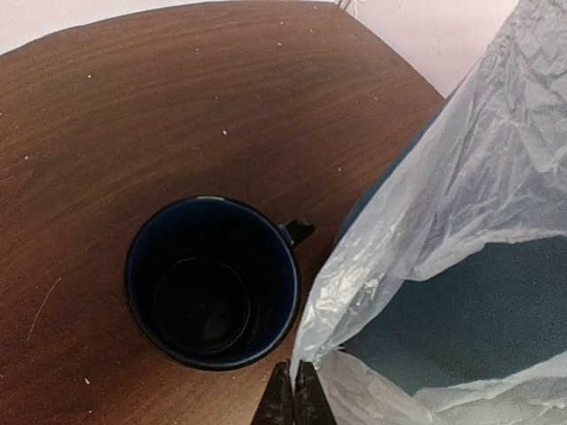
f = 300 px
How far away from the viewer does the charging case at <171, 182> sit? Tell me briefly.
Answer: I can't find the charging case in this picture.
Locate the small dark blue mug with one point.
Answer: <211, 282>
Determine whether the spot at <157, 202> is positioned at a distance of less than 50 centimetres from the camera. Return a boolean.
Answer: true
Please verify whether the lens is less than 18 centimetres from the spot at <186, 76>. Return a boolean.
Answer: false
